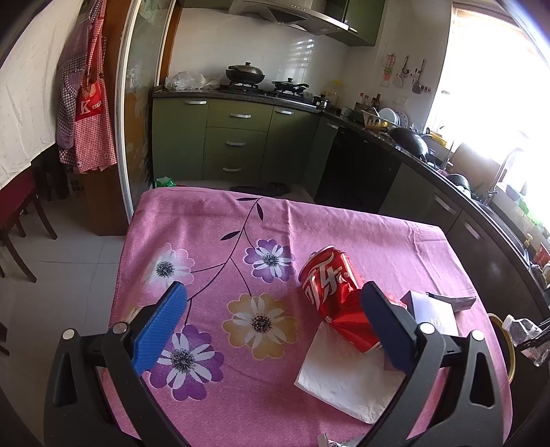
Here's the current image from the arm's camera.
(1) What distance separates the point at <417, 99> from the camera? Tell me briefly.
Solution: The point at <417, 99> is at a depth of 3.7 feet.
(2) Is the point at <179, 305> in excess of 0.2 feet from the lens?
Solution: yes
(3) Find the difference in distance from the camera, the point at <279, 58> versus the point at <164, 132>. Tell me briefly.
Solution: The front-to-back separation from the point at <164, 132> back to the point at <279, 58> is 0.9 feet.
(4) Tell me the distance from the viewpoint to the point at <310, 380>. Tell me briefly.
Solution: The point at <310, 380> sits 0.4 feet from the camera.
(5) Give the depth of the point at <235, 107> relative to the camera. Tell me briefly.
Solution: The z-distance from the camera to the point at <235, 107> is 4.3 feet.
(6) Depth of the point at <411, 124> from the viewer? Tell me briefly.
Solution: Seen from the camera, the point at <411, 124> lies at a depth of 4.0 feet.
